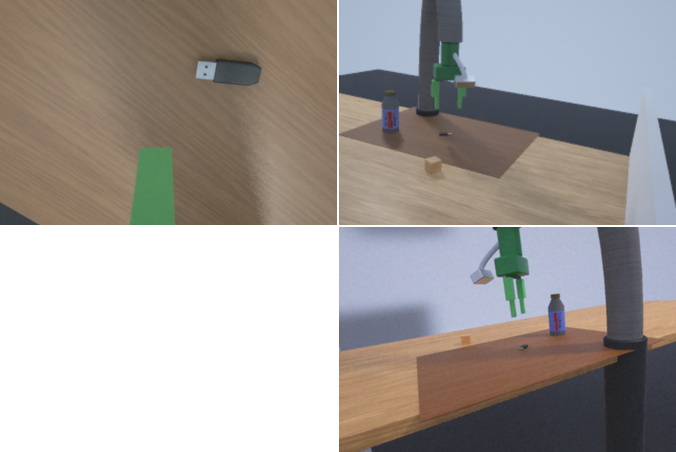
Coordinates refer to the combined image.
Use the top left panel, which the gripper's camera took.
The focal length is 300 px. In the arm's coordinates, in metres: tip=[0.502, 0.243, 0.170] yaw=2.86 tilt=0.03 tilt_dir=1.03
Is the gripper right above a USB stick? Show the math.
USB stick: at (229, 71)
Where the gripper would land: (217, 74)
Offset right in the image ≈ 0.007 m
Offset up in the image ≈ 0.001 m
Image right, in the arm's axes = (cos(yaw), sin(yaw)) = (cos(2.86), sin(2.86)) = (-0.961, 0.278)
Image up, in the arm's axes = (-sin(yaw), cos(yaw)) = (-0.278, -0.961)
Move = offset right * image right + offset up * image up = 0.007 * (-0.961, 0.278) + 0.001 * (-0.278, -0.961) = (-0.007, 0.001) m
Goal = tip + move = (0.502, 0.243) + (-0.007, 0.001) = (0.495, 0.244) m
Distance to move = sqrt((-0.007)^2 + 0.001^2) = 0.007 m
Lined up (within 0.02 m)? 0.007 < 0.02, so yes
